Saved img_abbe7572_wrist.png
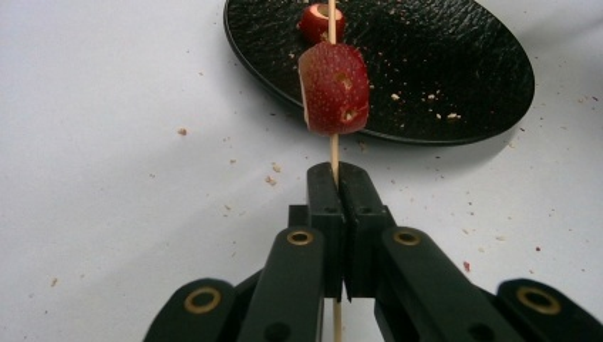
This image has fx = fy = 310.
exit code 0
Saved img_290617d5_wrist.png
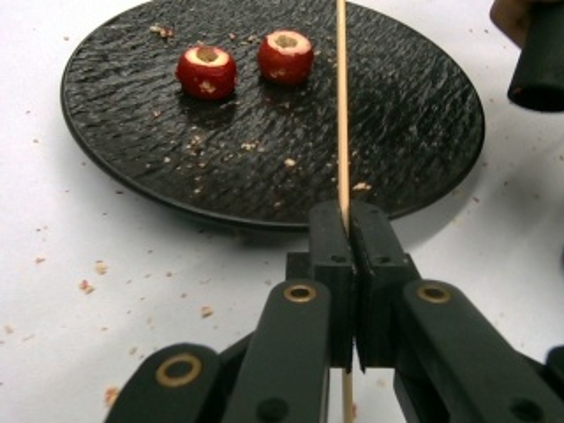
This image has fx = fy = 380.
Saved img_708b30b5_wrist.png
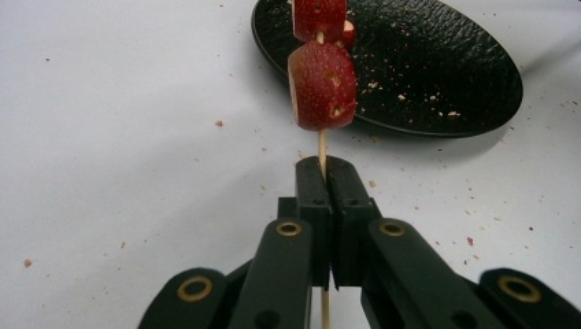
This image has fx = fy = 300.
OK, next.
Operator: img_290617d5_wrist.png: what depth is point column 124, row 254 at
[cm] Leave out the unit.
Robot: 14.9
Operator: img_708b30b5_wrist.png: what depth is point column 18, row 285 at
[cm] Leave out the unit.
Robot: 11.5
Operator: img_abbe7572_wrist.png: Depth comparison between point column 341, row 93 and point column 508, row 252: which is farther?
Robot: point column 508, row 252
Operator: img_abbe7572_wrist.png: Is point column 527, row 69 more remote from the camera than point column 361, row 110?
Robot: Yes
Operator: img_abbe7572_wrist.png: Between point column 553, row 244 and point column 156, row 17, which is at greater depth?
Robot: point column 156, row 17
